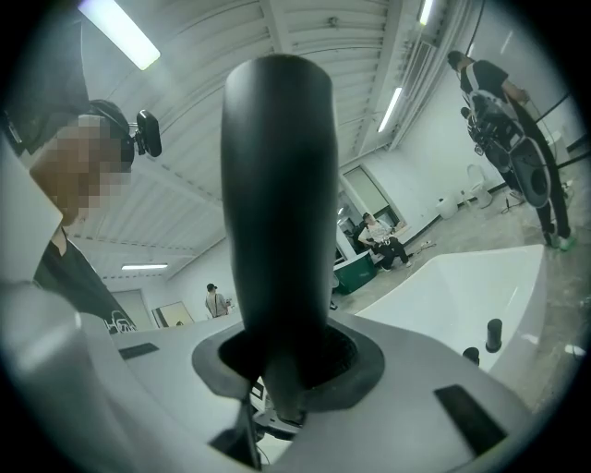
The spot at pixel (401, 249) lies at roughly two hundred three centimetres from the camera.
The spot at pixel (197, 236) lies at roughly two hundred ninety-four centimetres from the camera.
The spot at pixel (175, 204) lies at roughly one hundred eighty-two centimetres from the camera.
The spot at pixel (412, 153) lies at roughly two hundred seventy-five centimetres from the camera.
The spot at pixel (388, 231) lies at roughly two hundred thirty-four centimetres from the camera.
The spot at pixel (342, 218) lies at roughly three hundred thirty-nine centimetres from the camera.
